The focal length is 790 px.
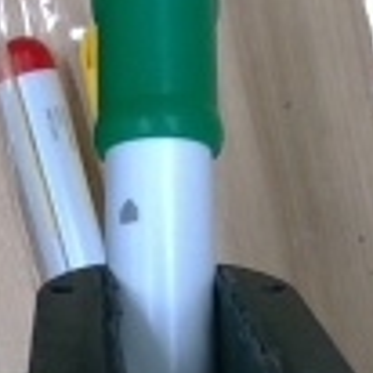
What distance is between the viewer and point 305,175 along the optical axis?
196 millimetres

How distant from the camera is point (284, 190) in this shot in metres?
0.196

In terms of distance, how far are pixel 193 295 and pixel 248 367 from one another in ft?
0.062

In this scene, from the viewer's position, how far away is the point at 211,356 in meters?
0.102

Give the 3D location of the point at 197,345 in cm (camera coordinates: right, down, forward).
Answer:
(0.1, 2.0, 10.0)

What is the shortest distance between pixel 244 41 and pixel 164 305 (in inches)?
4.31

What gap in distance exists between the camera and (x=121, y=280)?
10.6cm

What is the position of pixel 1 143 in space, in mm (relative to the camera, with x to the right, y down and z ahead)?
(-47, -11, 196)

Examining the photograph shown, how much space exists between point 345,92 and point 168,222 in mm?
103

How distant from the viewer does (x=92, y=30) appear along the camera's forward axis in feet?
0.644

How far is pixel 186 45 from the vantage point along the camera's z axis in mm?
116

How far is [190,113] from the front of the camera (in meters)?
0.113

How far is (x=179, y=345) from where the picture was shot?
9.9 centimetres

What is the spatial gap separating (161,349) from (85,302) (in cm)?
1.2

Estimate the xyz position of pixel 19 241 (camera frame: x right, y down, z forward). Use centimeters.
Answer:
(-4.2, 1.4, 19.6)

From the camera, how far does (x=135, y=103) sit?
11.4 centimetres
